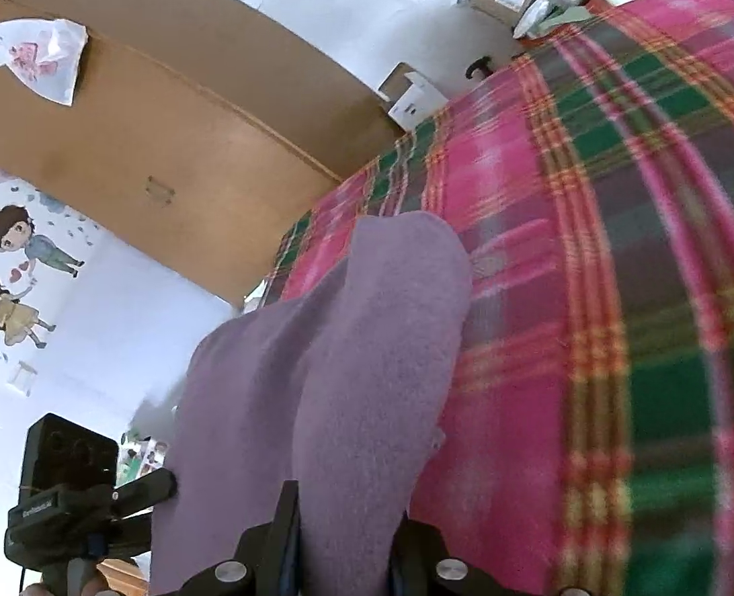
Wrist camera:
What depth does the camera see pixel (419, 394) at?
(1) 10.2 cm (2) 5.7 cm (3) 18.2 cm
1

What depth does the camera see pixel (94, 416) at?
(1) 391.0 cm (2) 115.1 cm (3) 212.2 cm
2

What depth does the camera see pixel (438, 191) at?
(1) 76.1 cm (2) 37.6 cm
2

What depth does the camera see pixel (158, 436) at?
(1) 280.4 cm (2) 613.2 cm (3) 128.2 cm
3

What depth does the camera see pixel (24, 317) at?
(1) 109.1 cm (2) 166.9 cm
1

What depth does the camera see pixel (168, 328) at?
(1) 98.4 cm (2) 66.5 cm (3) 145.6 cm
3

